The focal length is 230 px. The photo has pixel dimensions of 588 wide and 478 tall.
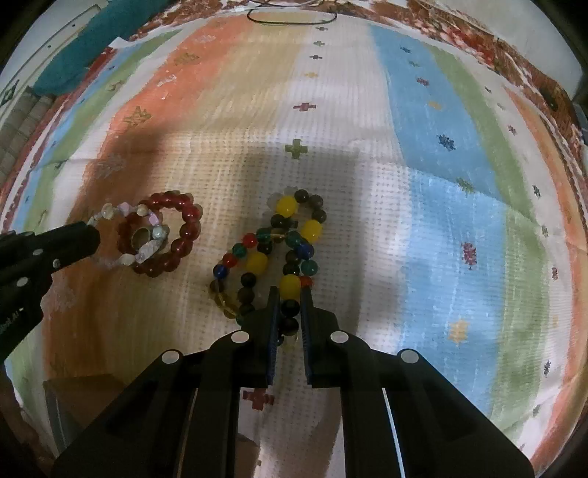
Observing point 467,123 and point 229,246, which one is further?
point 467,123

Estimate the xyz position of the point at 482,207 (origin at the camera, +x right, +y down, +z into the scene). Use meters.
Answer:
(0.164, -0.028, 0.144)

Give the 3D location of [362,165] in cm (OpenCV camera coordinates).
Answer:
(4.9, -5.4, 15.1)

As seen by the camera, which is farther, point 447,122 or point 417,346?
point 447,122

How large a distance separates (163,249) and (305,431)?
6.16 inches

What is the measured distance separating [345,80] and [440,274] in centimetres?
20.8

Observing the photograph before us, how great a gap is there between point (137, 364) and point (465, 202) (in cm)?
28.2

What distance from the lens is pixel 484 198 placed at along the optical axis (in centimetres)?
14.6

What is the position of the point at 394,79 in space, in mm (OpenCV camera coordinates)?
(119, -190, 198)

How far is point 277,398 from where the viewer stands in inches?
4.46

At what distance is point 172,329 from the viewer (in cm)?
12.6

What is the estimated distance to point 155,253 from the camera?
0.141m

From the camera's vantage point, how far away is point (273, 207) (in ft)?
0.489

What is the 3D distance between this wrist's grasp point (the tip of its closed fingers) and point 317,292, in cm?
1.5

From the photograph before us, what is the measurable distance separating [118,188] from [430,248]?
0.261 metres

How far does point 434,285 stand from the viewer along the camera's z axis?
13.0cm

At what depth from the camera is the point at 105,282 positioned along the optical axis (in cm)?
13.2

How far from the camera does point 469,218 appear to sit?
141mm

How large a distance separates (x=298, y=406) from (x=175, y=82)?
345mm

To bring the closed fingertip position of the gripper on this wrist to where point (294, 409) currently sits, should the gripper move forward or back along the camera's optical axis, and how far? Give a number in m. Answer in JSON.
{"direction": "back", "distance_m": 0.019}

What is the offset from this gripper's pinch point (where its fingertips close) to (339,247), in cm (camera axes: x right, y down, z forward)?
(2.8, -3.2, 1.0)

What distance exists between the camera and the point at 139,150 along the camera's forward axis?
0.170m

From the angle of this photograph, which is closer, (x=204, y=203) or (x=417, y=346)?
(x=417, y=346)

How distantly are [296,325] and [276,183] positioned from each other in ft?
0.308

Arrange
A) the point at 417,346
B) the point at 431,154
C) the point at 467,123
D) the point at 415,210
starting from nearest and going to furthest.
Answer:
the point at 417,346
the point at 415,210
the point at 431,154
the point at 467,123

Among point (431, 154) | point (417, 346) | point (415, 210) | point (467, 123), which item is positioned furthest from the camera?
point (467, 123)

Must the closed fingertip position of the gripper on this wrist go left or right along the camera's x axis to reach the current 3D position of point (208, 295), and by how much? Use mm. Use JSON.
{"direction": "left", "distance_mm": 55}
